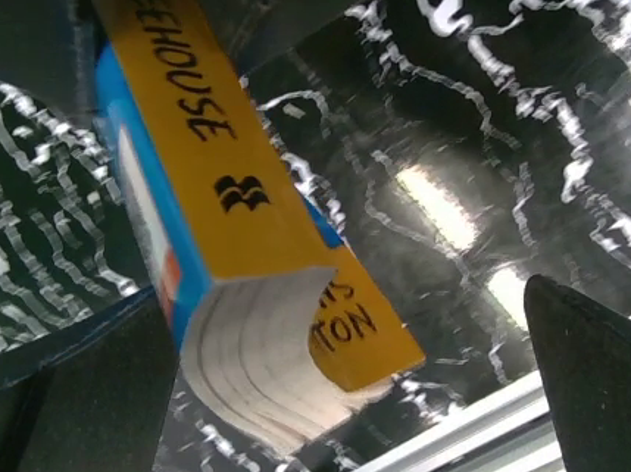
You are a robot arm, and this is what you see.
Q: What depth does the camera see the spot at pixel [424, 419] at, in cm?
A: 35.8 cm from the camera.
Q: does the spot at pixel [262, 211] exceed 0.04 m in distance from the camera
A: yes
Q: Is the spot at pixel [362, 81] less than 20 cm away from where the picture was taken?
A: no
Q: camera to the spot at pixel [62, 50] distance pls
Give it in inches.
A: 3.4 in.
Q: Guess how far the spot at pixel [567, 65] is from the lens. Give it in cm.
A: That's 25.7 cm.
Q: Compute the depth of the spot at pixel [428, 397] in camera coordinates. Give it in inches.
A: Maybe 13.8 in.
